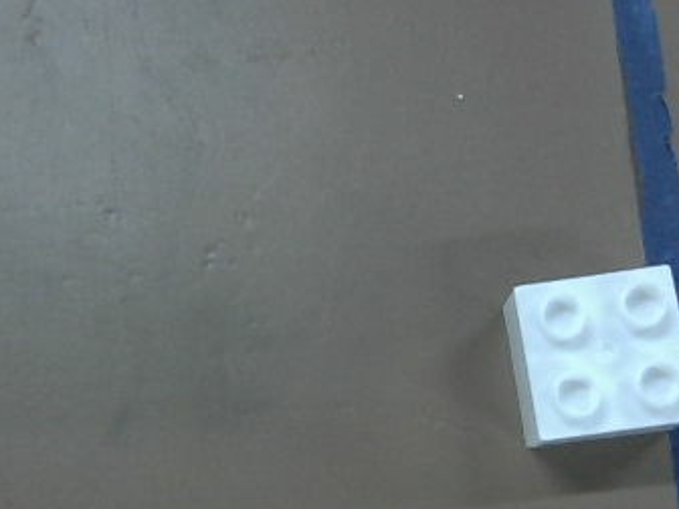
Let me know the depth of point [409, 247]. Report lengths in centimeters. Close to 22 centimeters.
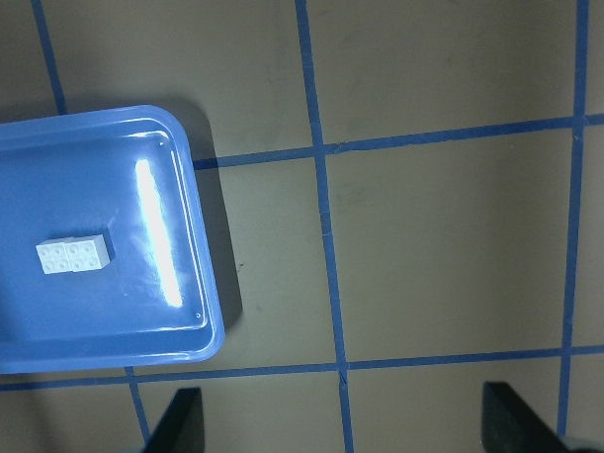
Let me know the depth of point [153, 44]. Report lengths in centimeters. Close to 42 centimeters.
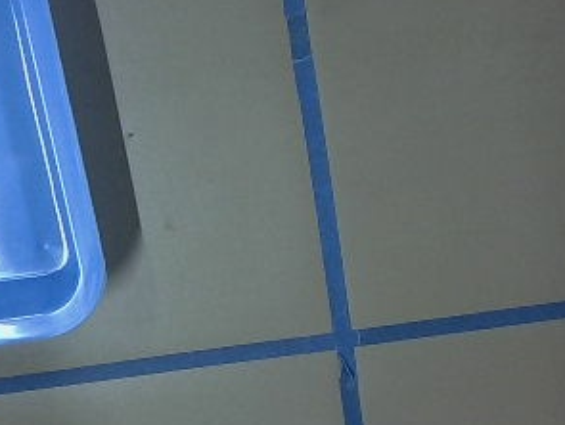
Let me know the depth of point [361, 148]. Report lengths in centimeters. Close to 46 centimeters.
